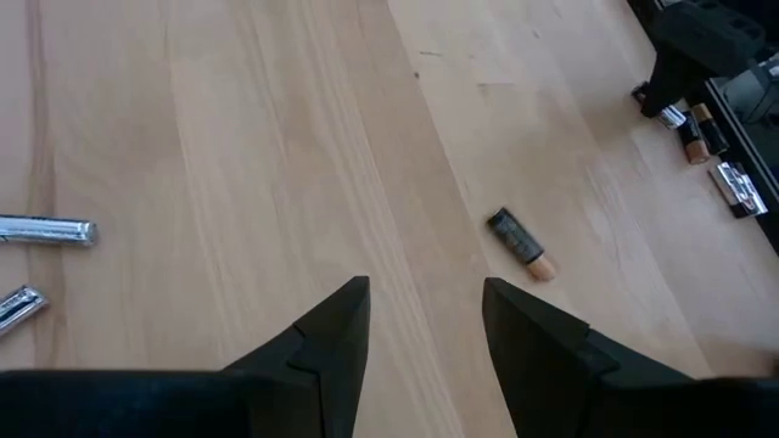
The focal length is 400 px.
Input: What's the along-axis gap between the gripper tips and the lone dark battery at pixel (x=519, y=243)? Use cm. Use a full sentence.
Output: Looking down the gripper's axis, the fingertips are behind the lone dark battery at pixel (x=519, y=243) by 11.1cm.
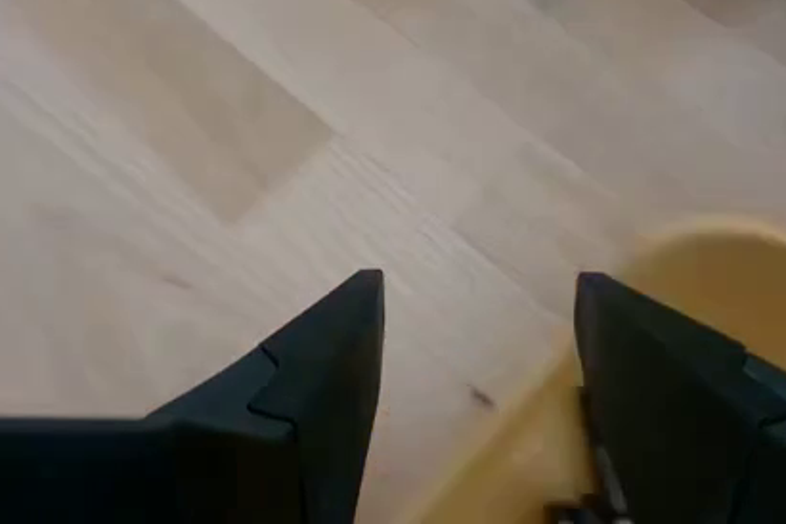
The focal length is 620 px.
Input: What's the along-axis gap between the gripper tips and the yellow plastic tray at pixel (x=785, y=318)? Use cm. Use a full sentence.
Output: Looking down the gripper's axis, the fingertips are behind the yellow plastic tray at pixel (x=785, y=318) by 1.6cm.
